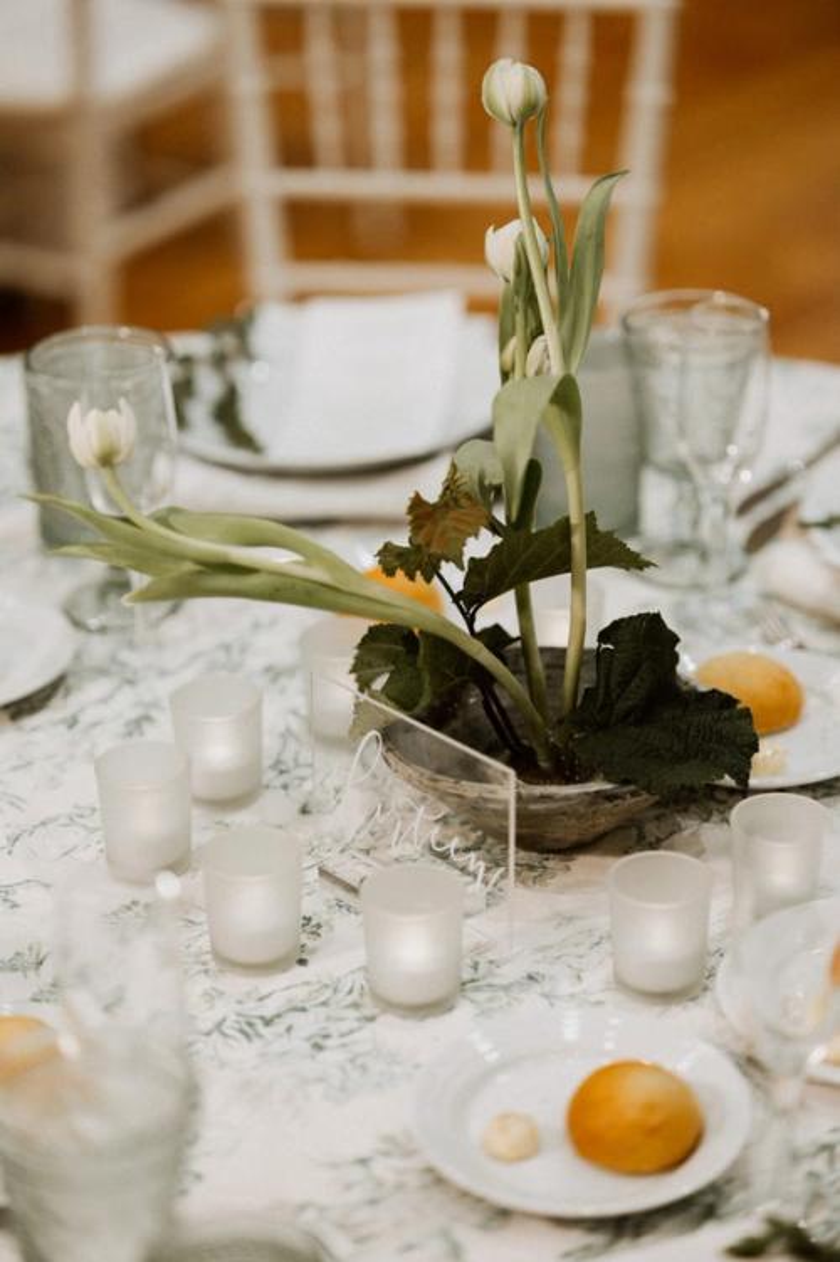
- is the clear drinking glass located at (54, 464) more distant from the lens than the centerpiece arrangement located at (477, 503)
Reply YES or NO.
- YES
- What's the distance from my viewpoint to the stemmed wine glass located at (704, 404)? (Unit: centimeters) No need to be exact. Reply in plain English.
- The range from the camera to the stemmed wine glass located at (704, 404) is 166 cm.
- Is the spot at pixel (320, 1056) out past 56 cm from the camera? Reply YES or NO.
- YES
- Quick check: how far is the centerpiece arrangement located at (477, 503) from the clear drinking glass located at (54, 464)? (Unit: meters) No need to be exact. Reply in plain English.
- The centerpiece arrangement located at (477, 503) and the clear drinking glass located at (54, 464) sit about 0.42 m from each other.
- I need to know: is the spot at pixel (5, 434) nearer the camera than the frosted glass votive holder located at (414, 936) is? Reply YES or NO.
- NO
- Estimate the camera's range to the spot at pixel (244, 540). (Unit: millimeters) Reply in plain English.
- Seen from the camera, the spot at pixel (244, 540) lies at a depth of 1304 mm.
